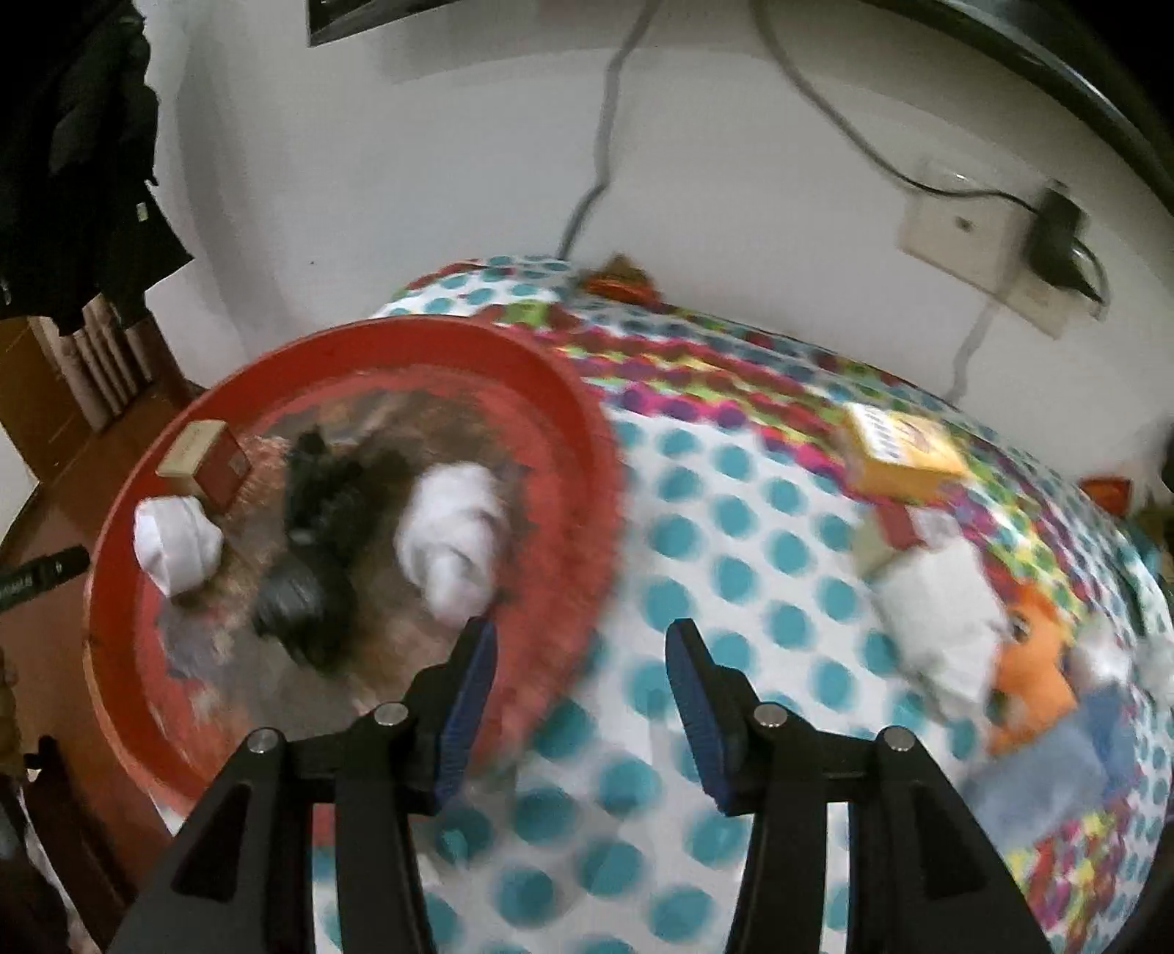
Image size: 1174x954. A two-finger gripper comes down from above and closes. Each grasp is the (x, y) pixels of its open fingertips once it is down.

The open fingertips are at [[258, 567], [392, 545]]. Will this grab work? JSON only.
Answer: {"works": true}

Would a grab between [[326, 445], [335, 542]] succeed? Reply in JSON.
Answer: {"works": false, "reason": "slips"}

